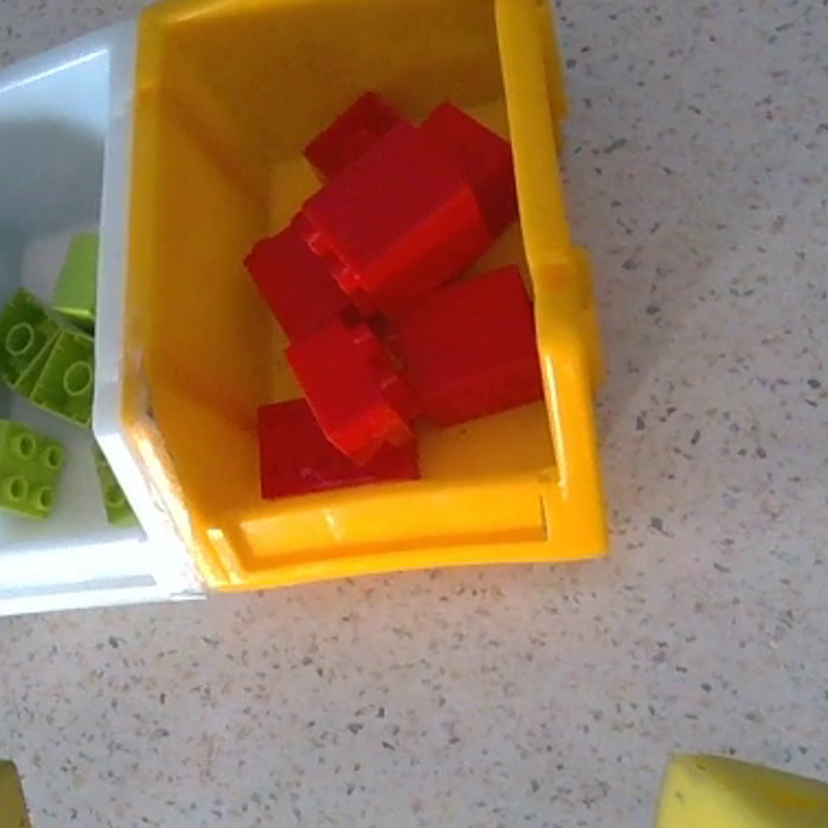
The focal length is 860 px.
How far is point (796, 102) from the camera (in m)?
0.265
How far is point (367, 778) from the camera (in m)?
0.264
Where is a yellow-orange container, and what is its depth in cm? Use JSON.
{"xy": [251, 62], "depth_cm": 27.8}
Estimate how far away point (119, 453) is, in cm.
23.9
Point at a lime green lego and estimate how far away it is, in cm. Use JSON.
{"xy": [12, 464], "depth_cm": 31.3}
